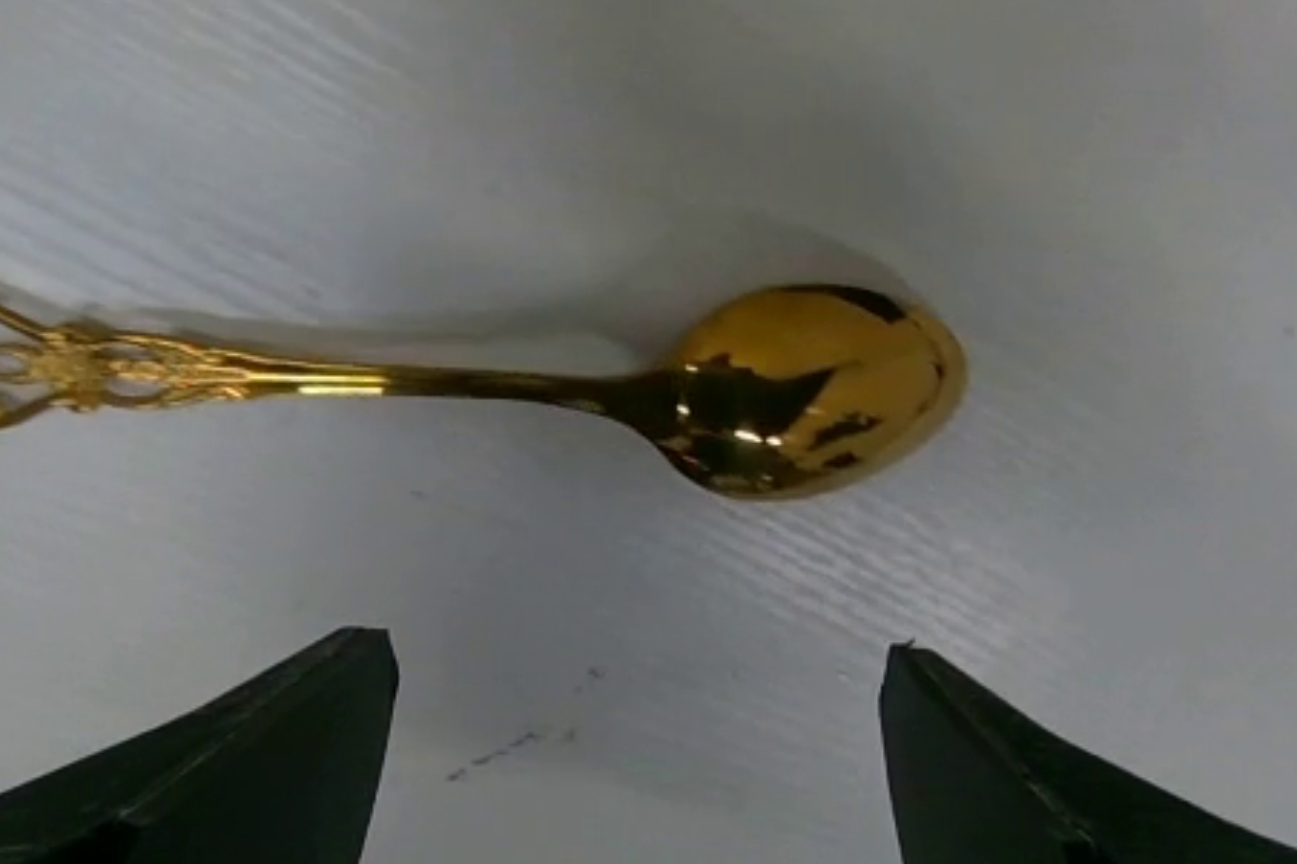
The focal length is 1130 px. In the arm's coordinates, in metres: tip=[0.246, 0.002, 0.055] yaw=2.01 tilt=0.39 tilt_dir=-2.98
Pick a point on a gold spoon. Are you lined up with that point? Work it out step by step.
Gold spoon: at (799, 388)
Spot straight below the gripper: (610, 503)
Gap right in the picture ≈ 0.028 m
Gap up in the picture ≈ 0.024 m
Picture right, in the arm's axes = (cos(yaw), sin(yaw)) = (cos(2.01), sin(2.01)) = (-0.425, 0.905)
Picture up, in the arm's axes = (-sin(yaw), cos(yaw)) = (-0.905, -0.425)
Move = gap right × picture right + gap up × picture up = 0.028 × (-0.425, 0.905) + 0.024 × (-0.905, -0.425) = (-0.034, 0.015) m
Target = tip + move = (0.246, 0.002) + (-0.034, 0.015) = (0.212, 0.017) m
Length of the move = √((-0.034)² + 0.015²) = 0.037 m
Lined up (within 0.02 m)? 0.037 ≥ 0.02, so no
